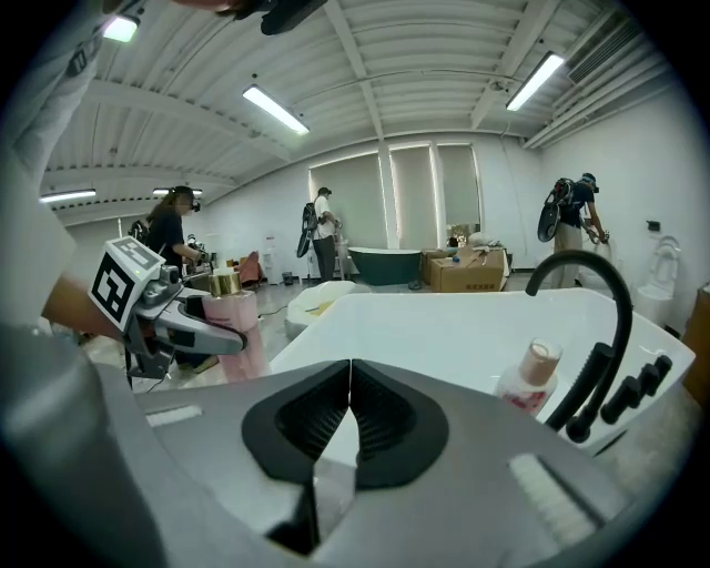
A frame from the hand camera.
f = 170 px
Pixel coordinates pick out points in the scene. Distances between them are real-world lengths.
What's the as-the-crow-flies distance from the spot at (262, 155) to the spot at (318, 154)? Approximately 116.3 centimeters
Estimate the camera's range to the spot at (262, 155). Approximately 272.3 centimeters
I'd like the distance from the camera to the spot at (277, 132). Approximately 211.5 centimeters
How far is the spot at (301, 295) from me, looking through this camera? Approximately 183.9 centimeters
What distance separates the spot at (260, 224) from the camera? Approximately 368.0 centimeters
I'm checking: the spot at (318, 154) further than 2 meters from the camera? Yes
